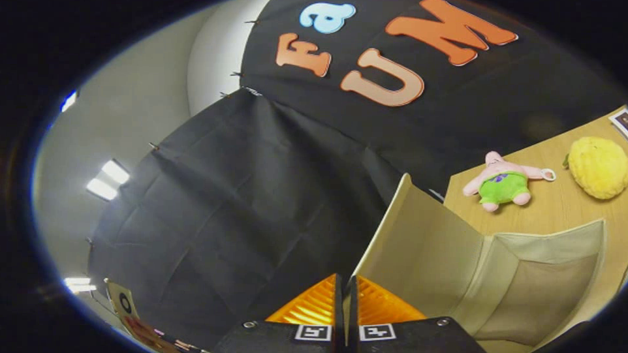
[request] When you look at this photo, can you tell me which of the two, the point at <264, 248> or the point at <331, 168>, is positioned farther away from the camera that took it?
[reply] the point at <331, 168>
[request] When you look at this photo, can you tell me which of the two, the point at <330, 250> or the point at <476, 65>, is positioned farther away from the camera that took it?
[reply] the point at <330, 250>
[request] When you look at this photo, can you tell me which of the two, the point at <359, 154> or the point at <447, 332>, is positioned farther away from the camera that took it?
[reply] the point at <359, 154>
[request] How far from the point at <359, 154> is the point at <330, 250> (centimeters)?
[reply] 53.2 cm
